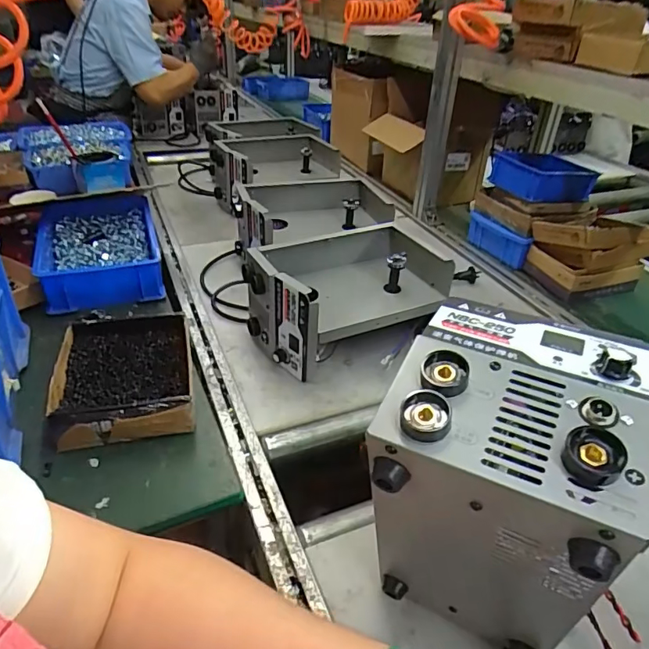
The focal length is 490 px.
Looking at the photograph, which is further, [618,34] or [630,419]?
[618,34]

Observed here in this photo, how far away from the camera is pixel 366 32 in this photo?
50.14 inches

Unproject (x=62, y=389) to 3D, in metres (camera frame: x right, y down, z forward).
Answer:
(-0.339, 0.085, 0.636)

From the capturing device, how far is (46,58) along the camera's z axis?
7.089 ft

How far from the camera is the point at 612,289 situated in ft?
3.19

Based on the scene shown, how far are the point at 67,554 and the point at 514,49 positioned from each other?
3.412 ft

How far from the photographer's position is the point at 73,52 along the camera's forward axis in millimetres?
1444

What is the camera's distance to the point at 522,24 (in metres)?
0.87

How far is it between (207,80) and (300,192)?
0.84 m

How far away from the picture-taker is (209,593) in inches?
11.99

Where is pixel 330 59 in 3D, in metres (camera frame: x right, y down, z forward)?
(0.028, -1.289, 2.382)

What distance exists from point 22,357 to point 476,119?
1018 mm

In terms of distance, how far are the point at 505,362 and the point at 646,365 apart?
9.7cm

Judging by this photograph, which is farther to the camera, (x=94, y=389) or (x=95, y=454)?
(x=94, y=389)

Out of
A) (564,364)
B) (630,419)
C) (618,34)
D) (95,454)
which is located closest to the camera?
(630,419)

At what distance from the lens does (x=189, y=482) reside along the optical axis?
1.896 ft

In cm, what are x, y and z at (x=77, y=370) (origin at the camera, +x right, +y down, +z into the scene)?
(-34.1, 6.3, 67.7)

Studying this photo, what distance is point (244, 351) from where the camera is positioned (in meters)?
0.79

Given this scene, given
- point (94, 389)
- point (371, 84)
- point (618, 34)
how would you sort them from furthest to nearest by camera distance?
point (371, 84) → point (618, 34) → point (94, 389)

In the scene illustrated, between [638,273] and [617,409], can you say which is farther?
[638,273]

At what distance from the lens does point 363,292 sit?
0.81 meters

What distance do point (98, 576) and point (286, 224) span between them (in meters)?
0.80

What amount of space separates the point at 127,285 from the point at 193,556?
617 millimetres
